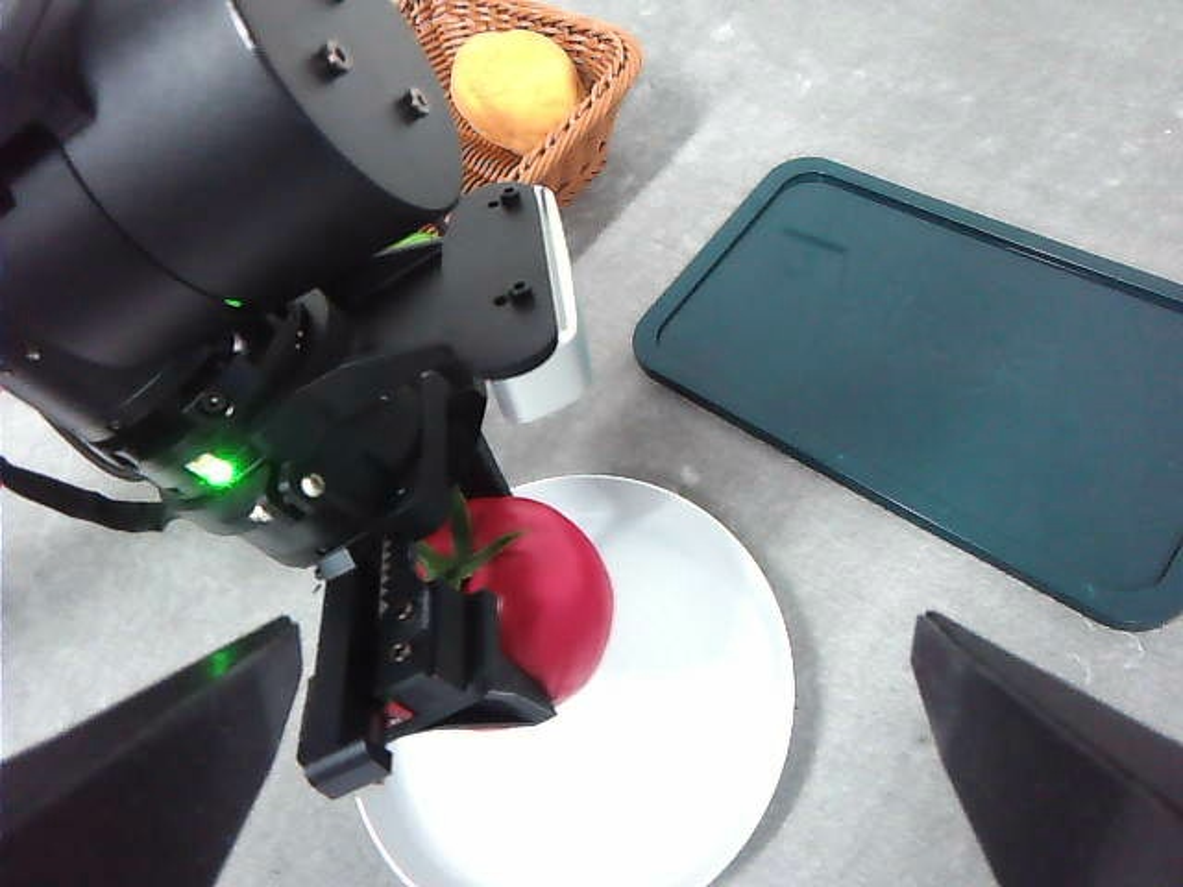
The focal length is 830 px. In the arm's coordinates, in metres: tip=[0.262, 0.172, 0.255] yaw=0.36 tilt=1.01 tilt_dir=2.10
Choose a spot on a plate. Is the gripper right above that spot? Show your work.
Plate: pixel (703, 741)
Spot straight below the gripper: (764, 874)
Offset right in the picture ≈ -0.017 m
Offset up in the picture ≈ 0.045 m
Picture right, in the arm's axes = (cos(yaw), sin(yaw)) = (cos(0.36), sin(0.36)) = (0.936, 0.352)
Picture up, in the arm's axes = (-sin(yaw), cos(yaw)) = (-0.352, 0.936)
Move = offset right × picture right + offset up × picture up = -0.017 × (0.936, 0.352) + 0.045 × (-0.352, 0.936) = (-0.032, 0.036) m
New position = tip + move = (0.262, 0.172) + (-0.032, 0.036) = (0.230, 0.208) m
Length of the move = √((-0.032)² + 0.036²) = 0.048 m
Lined up (within 0.02 m)? 0.048 ≥ 0.02, so no
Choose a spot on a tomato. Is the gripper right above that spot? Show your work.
Tomato: pixel (546, 592)
Spot straight below the gripper: (764, 874)
Offset right in the picture ≈ -0.042 m
Offset up in the picture ≈ 0.053 m
Picture right, in the arm's axes = (cos(yaw), sin(yaw)) = (cos(0.36), sin(0.36)) = (0.936, 0.352)
Picture up, in the arm's axes = (-sin(yaw), cos(yaw)) = (-0.352, 0.936)
Move = offset right × picture right + offset up × picture up = -0.042 × (0.936, 0.352) + 0.053 × (-0.352, 0.936) = (-0.058, 0.035) m
New position = tip + move = (0.262, 0.172) + (-0.058, 0.035) = (0.204, 0.207) m
Length of the move = √((-0.058)² + 0.035²) = 0.068 m
Lined up (within 0.02 m)? 0.068 ≥ 0.02, so no
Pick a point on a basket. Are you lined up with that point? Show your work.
Basket: pixel (592, 95)
Spot straight below the gripper: (764, 874)
Offset right in the picture ≈ -0.044 m
Offset up in the picture ≈ 0.364 m
Picture right, in the arm's axes = (cos(yaw), sin(yaw)) = (cos(0.36), sin(0.36)) = (0.936, 0.352)
Picture up, in the arm's axes = (-sin(yaw), cos(yaw)) = (-0.352, 0.936)
Move = offset right × picture right + offset up × picture up = -0.044 × (0.936, 0.352) + 0.364 × (-0.352, 0.936) = (-0.169, 0.325) m
New position = tip + move = (0.262, 0.172) + (-0.169, 0.325) = (0.093, 0.497) m
Length of the move = √((-0.169)² + 0.325²) = 0.366 m
Lined up (within 0.02 m)? 0.366 ≥ 0.02, so no
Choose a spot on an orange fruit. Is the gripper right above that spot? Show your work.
Orange fruit: pixel (514, 87)
Spot straight below the gripper: (764, 874)
Offset right in the picture ≈ -0.086 m
Offset up in the picture ≈ 0.379 m
Picture right, in the arm's axes = (cos(yaw), sin(yaw)) = (cos(0.36), sin(0.36)) = (0.936, 0.352)
Picture up, in the arm's axes = (-sin(yaw), cos(yaw)) = (-0.352, 0.936)
Move = offset right × picture right + offset up × picture up = -0.086 × (0.936, 0.352) + 0.379 × (-0.352, 0.936) = (-0.214, 0.324) m
New position = tip + move = (0.262, 0.172) + (-0.214, 0.324) = (0.048, 0.496) m
Length of the move = √((-0.214)² + 0.324²) = 0.388 m
Lined up (within 0.02 m)? 0.388 ≥ 0.02, so no
